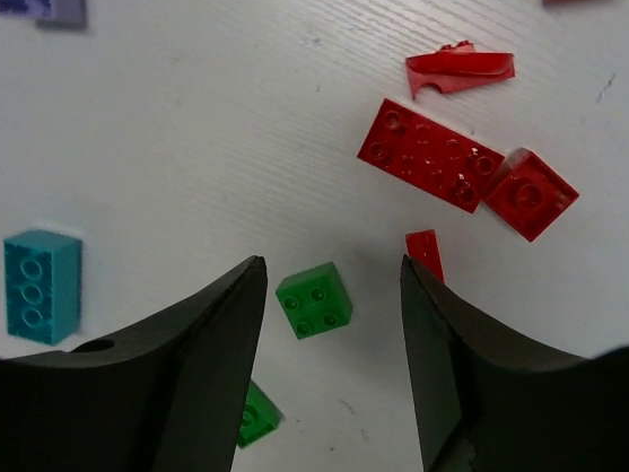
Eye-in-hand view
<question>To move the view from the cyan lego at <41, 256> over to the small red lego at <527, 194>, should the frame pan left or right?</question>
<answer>Right</answer>
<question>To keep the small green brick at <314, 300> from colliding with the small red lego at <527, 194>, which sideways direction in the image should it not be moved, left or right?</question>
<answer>Right</answer>
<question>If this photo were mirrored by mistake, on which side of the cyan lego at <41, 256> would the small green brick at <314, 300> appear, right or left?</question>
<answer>Left</answer>
